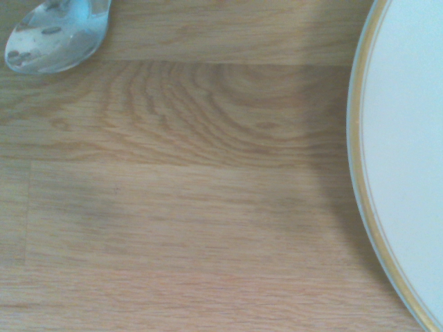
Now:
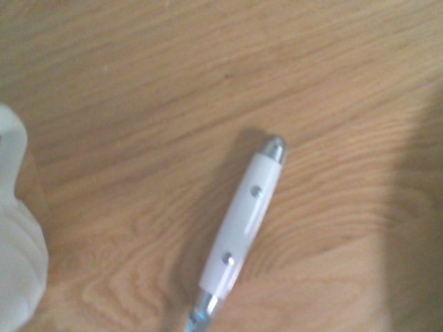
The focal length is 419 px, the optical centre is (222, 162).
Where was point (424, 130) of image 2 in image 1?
out of view
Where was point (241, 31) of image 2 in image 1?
out of view
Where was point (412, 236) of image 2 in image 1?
out of view
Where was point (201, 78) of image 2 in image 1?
out of view
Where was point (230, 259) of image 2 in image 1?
out of view
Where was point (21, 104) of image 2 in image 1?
out of view
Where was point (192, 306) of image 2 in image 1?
out of view
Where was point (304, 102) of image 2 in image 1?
out of view
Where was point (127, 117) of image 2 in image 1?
out of view
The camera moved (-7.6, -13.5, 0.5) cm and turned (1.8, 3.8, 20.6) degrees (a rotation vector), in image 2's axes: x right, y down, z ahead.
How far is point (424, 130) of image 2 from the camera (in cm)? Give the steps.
Same point in image 1: out of view, so can't triangulate
Depth by eye ≈ 21.0 cm
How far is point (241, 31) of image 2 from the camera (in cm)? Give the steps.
Same point in image 1: out of view, so can't triangulate
Depth by eye ≈ 21.2 cm
